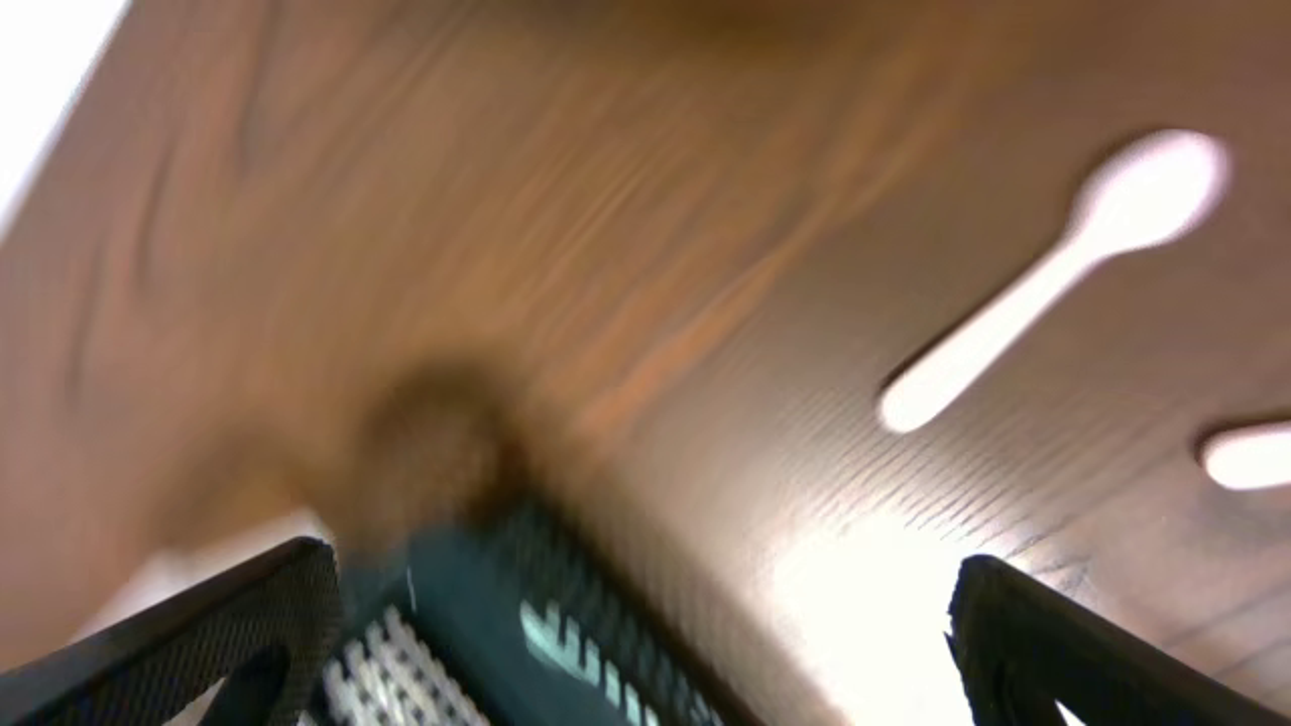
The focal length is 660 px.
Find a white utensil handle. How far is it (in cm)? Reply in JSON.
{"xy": [961, 355], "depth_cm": 28.2}
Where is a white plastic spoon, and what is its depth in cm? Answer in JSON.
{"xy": [1243, 452], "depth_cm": 26.2}
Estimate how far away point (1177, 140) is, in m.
0.252
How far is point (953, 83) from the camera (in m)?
0.267
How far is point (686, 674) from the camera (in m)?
0.327
